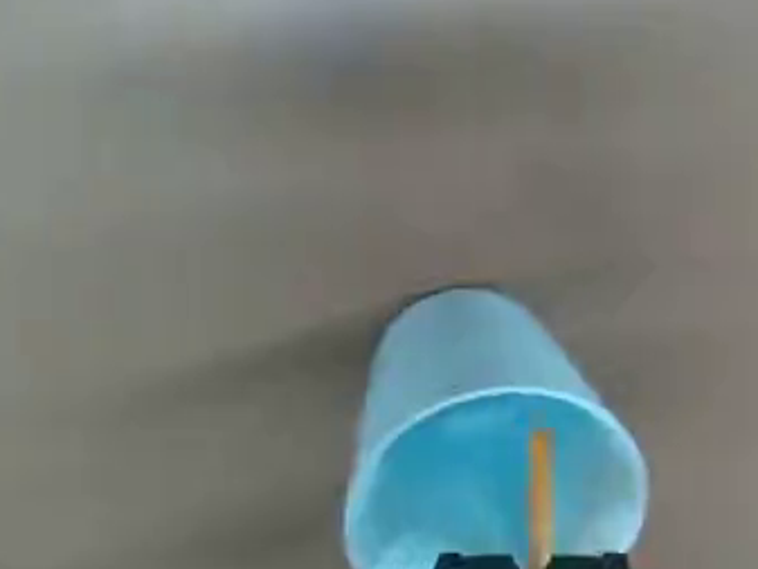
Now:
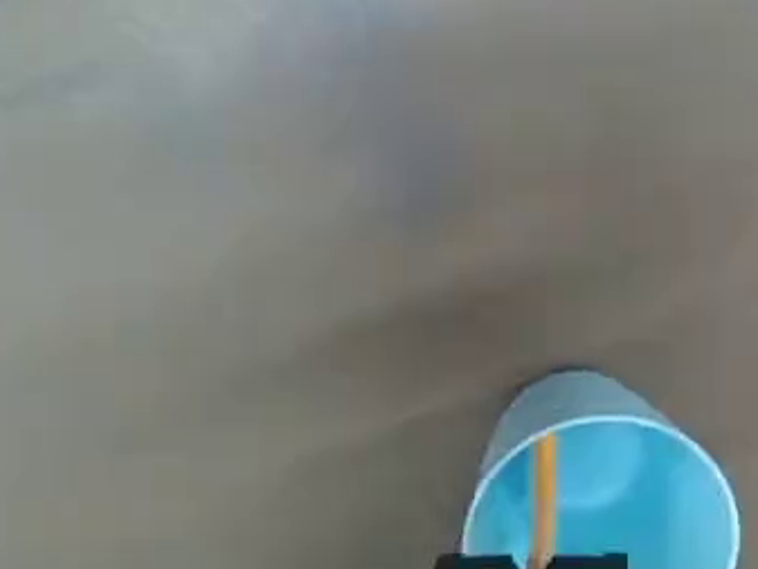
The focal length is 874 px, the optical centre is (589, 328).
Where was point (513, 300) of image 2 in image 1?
[429, 204]
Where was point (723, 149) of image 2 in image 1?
[681, 86]
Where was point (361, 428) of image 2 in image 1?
[234, 315]
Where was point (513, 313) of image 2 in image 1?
[427, 219]
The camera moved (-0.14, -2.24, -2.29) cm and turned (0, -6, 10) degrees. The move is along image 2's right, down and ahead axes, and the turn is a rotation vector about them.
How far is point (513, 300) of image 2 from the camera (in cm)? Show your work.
Match in image 1: (429, 204)
Lens distortion: small
Without the rotation = (429, 204) rotated by (0, 6, -10) degrees = (503, 227)
Disparity in y = 227 - 300 = -73 px
Pixels from centre = 227 - 328 = -101 px
Depth = (focal length * move down - pixels from centre * move ahead) / disparity = (874 * (-2.24) - (-101) * (-2.29)) / (-73) = (-1957.76 - 231.29) / (-73) = -2189.05 / (-73) = 30.0 cm
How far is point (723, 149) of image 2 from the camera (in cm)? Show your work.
Match in image 1: (681, 86)
Lens distortion: small
Without the rotation = (681, 86) rotated by (0, 6, -10) degrees = (730, 62)
Disparity in y = 62 - 149 = -87 px
Pixels from centre = 62 - 328 = -266 px
Depth = (focal length * move down - pixels from centre * move ahead) / disparity = (874 * (-2.24) - (-266) * (-2.29)) / (-87) = (-1957.76 - 609.14) / (-87) = -2566.9 / (-87) = 29.5 cm
